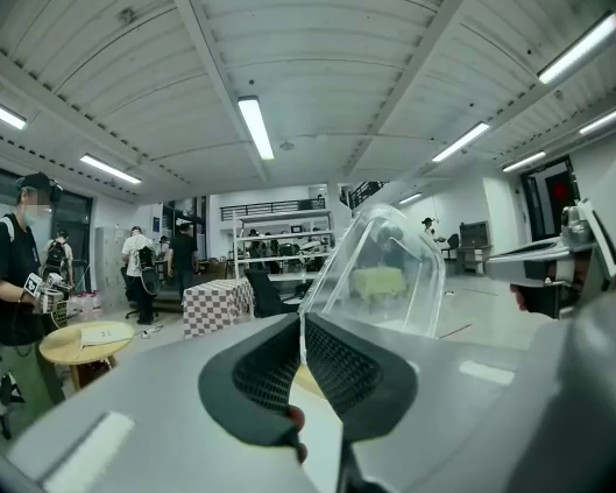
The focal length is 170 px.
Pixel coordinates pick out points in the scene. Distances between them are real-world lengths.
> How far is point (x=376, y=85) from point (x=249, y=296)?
~10.8ft
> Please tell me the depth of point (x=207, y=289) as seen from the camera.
~6.3ft
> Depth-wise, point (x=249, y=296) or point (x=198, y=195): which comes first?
point (x=249, y=296)
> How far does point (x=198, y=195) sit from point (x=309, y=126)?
~10.6ft
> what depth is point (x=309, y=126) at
~7.6ft
